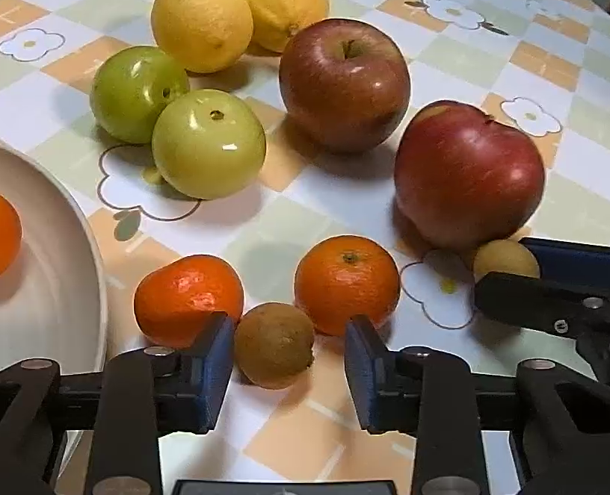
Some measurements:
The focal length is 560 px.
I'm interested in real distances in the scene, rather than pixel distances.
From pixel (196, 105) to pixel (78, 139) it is 7.7cm.
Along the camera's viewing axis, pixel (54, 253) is 19.8cm out.
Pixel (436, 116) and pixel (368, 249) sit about 6.2cm from each other.
